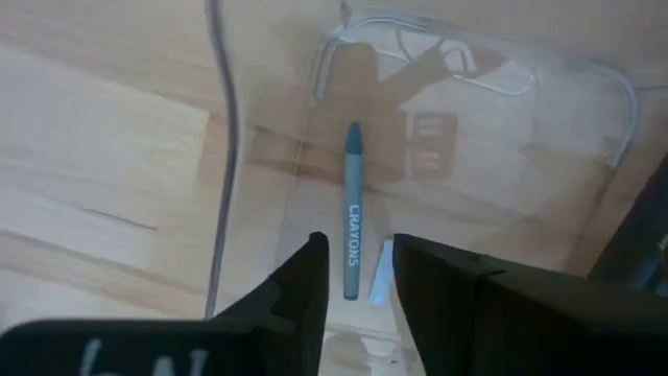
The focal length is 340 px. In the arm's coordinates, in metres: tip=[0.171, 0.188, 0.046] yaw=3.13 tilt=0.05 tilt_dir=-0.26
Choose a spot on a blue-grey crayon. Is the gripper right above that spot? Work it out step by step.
Blue-grey crayon: pixel (354, 213)
Going straight down, the gripper lands at: (363, 188)
Offset right in the picture ≈ -0.005 m
Offset up in the picture ≈ -0.012 m
Picture right, in the arm's axes = (cos(yaw), sin(yaw)) = (cos(3.13), sin(3.13)) = (-1.000, 0.012)
Picture up, in the arm's axes = (-sin(yaw), cos(yaw)) = (-0.012, -1.000)
Move = offset right × picture right + offset up × picture up = -0.005 × (-1.000, 0.012) + (-0.012) × (-0.012, -1.000) = (0.005, 0.012) m
Target = tip + move = (0.171, 0.188) + (0.005, 0.012) = (0.176, 0.200) m
Length of the move = √(0.005² + 0.012²) = 0.013 m
Lined up (within 0.02 m)? 0.013 < 0.02, so yes
